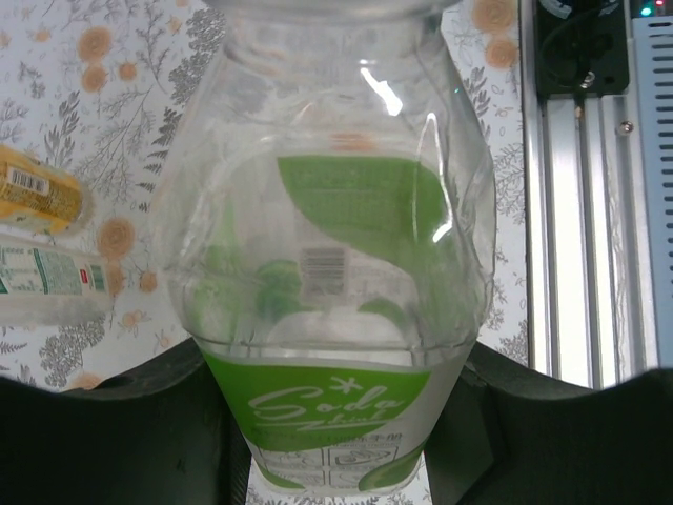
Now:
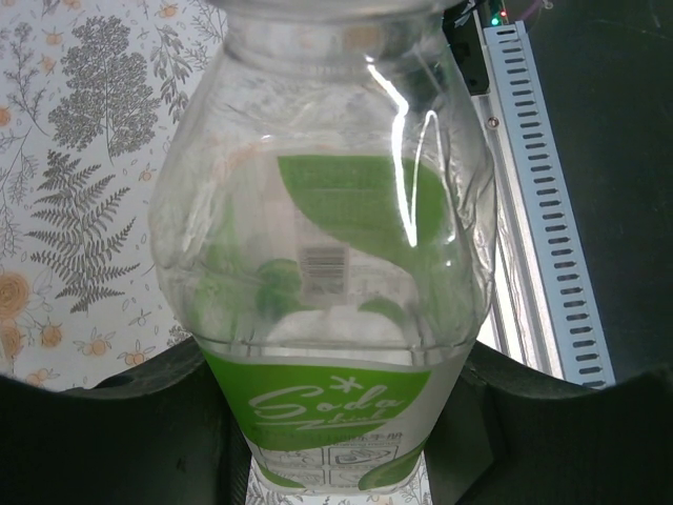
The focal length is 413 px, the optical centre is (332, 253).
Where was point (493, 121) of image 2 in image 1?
[627, 126]
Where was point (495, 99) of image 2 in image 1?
[633, 101]
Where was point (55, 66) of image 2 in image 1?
[180, 27]
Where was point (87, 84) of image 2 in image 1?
[207, 47]
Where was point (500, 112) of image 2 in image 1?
[636, 116]
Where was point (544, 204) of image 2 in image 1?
[671, 225]
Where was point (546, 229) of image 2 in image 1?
[669, 254]
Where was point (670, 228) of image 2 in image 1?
out of view
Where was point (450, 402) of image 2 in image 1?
on the gripper
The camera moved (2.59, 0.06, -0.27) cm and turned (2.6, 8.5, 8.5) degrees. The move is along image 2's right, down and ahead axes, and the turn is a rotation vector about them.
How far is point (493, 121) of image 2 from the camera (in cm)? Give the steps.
In image 1: (627, 126)
Lens distortion: small
Without the rotation = (627, 126) rotated by (-2.6, -8.5, -8.5) degrees = (522, 122)
Disparity in x = 522 − 493 = 29 px
Pixels from centre = 522 − 332 = 190 px
Depth = (focal length × move right − pixels from centre × move ahead) ÷ disparity = (413 × 2.59 − 190 × (-0.27)) ÷ 29 = (1069.67 − (-51.3)) ÷ 29 = 1120.97 ÷ 29 = 38.7 cm
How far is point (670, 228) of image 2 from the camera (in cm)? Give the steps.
In image 1: out of view, so can't triangulate
Depth by eye ≈ 35.5 cm
